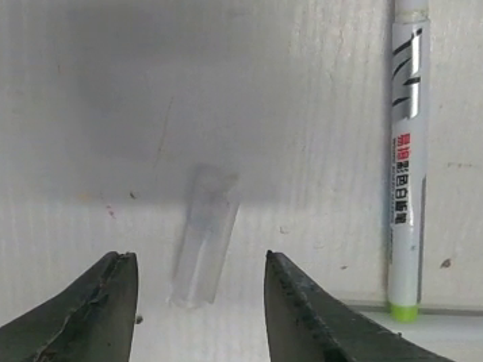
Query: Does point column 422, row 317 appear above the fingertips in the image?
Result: No.
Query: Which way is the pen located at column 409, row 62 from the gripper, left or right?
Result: Right!
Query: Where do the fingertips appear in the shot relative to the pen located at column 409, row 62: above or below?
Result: In the shot, the fingertips are below the pen located at column 409, row 62.
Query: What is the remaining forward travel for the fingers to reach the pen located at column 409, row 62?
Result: That'd be 4.4 centimetres.
